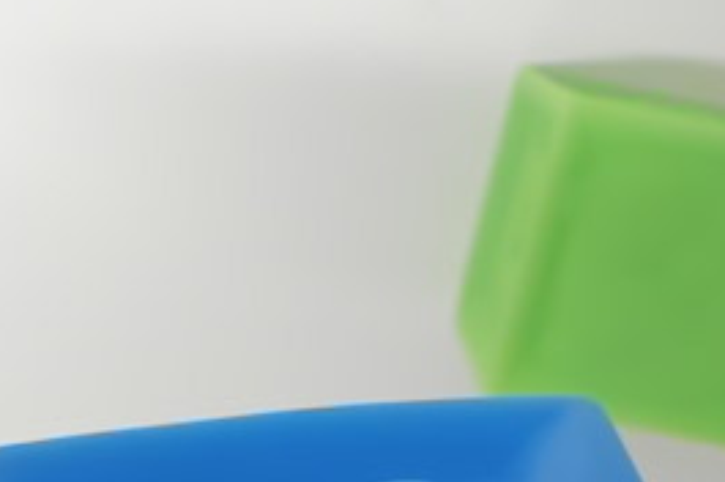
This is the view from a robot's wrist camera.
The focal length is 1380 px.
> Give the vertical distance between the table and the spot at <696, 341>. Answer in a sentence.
Its height is 2.1 inches.
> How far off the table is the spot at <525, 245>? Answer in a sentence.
It's 1.9 inches up.
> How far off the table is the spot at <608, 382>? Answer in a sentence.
It's 2.1 inches up.
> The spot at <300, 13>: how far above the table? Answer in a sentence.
It's 0.0 inches up.
